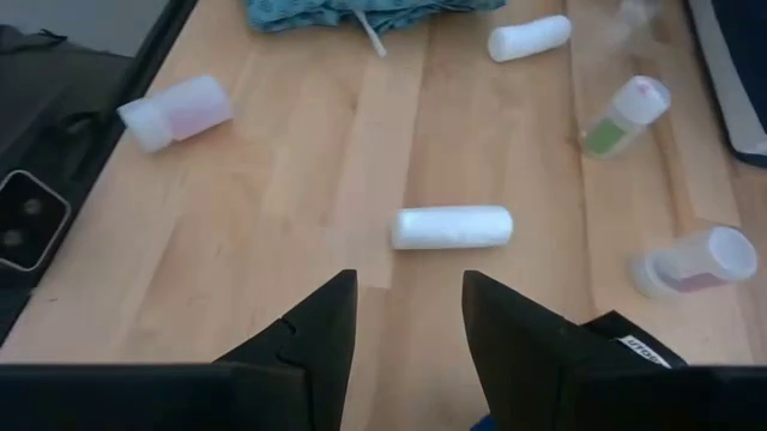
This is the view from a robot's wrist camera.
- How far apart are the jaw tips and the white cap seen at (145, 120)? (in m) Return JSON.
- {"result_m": 0.216}
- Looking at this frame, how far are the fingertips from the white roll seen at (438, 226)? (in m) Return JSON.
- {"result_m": 0.137}
